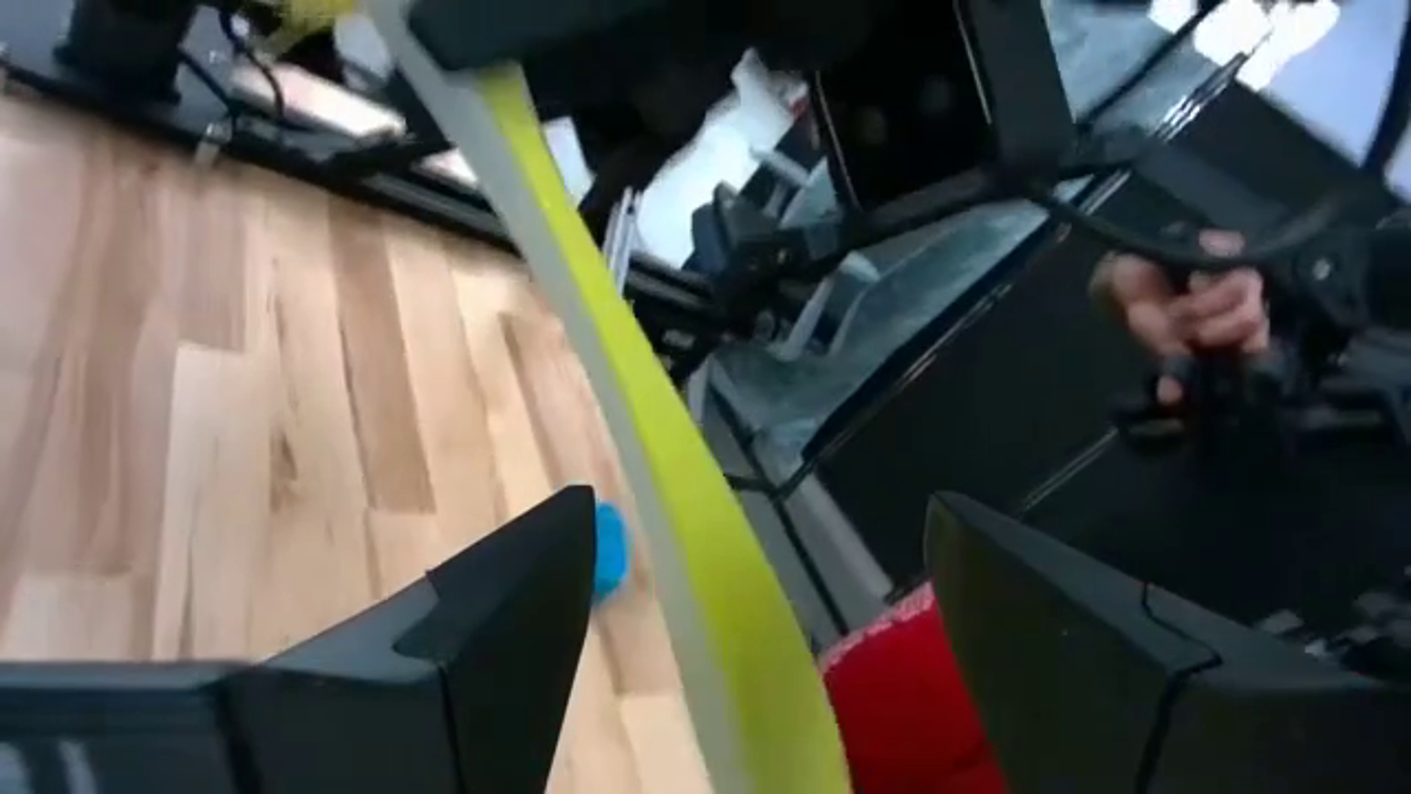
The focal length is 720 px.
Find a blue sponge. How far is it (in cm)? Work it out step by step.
Pixel: (614, 572)
Endpoints: (610, 594), (613, 506)
Size in the image = √((613 − 610)² + (594 − 506)²) = 88 px
Actual size ≈ 5.8 cm
Depth = focal length × actual size / size in the image = 720 × 5.8 / 88 = 47.5 cm
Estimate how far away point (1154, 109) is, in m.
1.93
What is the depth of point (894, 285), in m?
2.30
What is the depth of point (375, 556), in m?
0.38
